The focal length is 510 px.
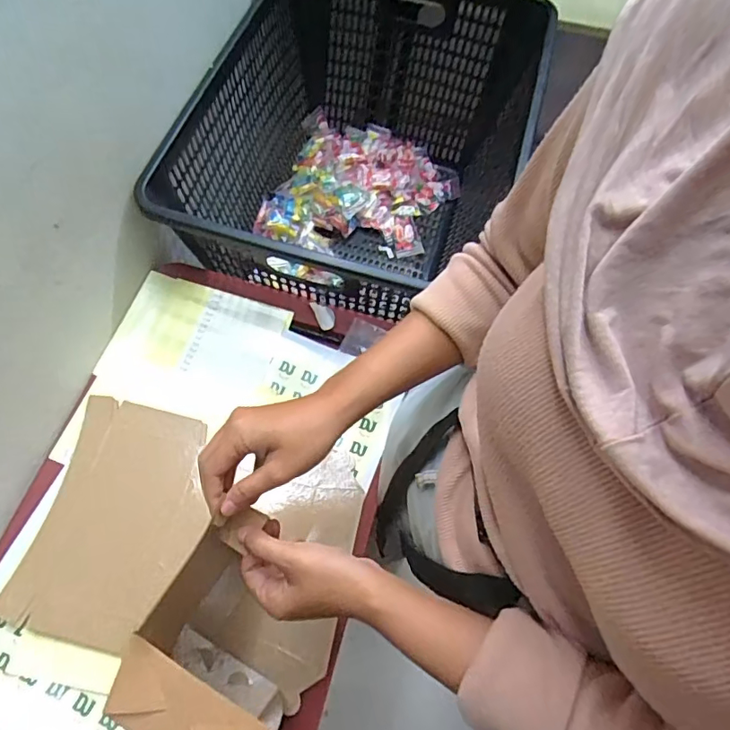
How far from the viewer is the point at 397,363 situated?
39.2 centimetres

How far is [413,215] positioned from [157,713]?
87.1cm

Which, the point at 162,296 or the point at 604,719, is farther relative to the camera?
the point at 162,296

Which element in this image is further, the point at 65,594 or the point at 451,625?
the point at 65,594

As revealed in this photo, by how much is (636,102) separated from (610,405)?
12.9 centimetres

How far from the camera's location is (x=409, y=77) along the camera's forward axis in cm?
96.9

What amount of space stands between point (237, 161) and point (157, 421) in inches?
17.30

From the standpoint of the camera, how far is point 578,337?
0.717 feet

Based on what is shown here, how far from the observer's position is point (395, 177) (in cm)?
100.1

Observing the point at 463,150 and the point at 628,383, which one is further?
the point at 463,150

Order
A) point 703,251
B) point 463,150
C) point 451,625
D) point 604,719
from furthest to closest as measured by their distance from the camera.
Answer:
point 463,150 → point 451,625 → point 604,719 → point 703,251

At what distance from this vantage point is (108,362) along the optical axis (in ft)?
2.014

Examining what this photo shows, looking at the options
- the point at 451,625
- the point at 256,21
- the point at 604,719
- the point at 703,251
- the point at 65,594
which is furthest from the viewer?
the point at 256,21

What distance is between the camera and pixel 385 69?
3.180 feet

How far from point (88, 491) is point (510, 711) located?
0.485 metres

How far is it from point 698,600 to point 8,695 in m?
0.599

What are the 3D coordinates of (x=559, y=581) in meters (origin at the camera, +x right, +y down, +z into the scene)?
(0.115, 0.129, 0.321)

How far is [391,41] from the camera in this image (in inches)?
36.14

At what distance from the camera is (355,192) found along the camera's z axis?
0.960m

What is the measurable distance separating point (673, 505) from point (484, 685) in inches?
7.30

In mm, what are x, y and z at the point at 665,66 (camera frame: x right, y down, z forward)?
(124, -123, 214)

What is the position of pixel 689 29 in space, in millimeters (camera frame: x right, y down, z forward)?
(129, -135, 208)

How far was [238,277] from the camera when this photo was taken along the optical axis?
2.226ft
